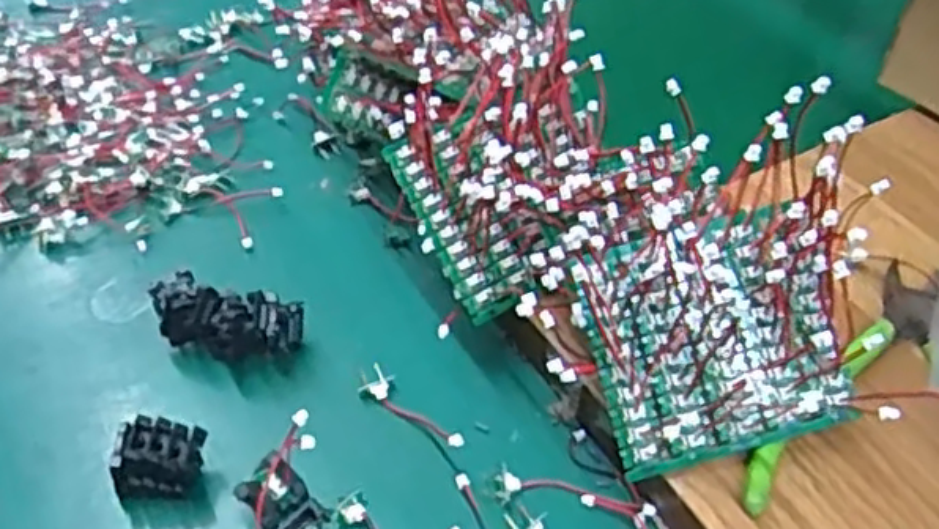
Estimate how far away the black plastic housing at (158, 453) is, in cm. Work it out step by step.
Edges: (110, 459), (203, 459)
Actual span ~ 3.5 cm
Span in pixels = 203 - 110 = 93 px
Focal length ~ 970 px
Depth = focal length * actual span / span in pixels = 970 * 3.5 / 93 = 36.5 cm
